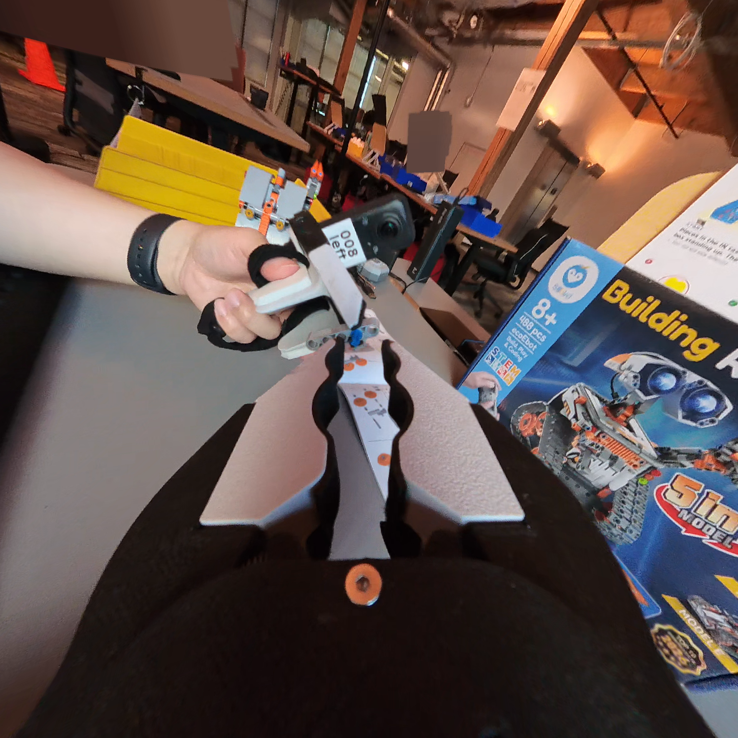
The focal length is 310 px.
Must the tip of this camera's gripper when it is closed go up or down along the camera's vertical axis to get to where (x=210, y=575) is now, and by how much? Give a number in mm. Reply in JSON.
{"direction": "down", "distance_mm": 50}

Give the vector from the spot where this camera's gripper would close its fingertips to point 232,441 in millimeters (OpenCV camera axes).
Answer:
(-34, 32, -71)

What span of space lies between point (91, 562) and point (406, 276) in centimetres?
73.1

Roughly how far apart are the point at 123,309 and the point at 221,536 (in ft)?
1.122

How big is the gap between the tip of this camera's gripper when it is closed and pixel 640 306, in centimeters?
26.1

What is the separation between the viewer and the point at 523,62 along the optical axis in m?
4.949

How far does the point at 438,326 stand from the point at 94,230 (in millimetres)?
499

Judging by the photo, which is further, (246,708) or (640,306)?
(640,306)

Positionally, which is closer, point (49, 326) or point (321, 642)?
point (321, 642)

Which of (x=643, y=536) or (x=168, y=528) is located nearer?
(x=168, y=528)

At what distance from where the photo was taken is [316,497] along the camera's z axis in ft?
0.229

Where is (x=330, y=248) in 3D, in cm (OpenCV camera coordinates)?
(-2.2, -7.0, 18.1)

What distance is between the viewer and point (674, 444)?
24.3cm

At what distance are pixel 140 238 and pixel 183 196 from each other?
198mm

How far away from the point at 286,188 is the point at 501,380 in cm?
33.1

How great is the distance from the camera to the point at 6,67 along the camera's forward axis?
10.264 feet

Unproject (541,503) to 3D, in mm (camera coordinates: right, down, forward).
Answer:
(37, 29, 67)

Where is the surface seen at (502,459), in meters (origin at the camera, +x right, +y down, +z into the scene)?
(0.033, 0.022, 0.077)

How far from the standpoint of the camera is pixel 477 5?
12.615 feet

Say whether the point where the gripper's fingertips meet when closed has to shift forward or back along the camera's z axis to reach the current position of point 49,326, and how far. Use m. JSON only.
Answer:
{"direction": "forward", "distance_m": 0.107}

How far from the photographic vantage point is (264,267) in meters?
0.192

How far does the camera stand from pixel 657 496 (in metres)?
0.250

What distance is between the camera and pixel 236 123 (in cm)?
135.7

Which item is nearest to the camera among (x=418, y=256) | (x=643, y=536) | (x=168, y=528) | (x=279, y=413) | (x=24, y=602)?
(x=168, y=528)

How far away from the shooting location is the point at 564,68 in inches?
186.13

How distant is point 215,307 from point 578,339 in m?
0.326

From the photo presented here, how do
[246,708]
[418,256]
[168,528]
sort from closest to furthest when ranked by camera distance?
[246,708], [168,528], [418,256]
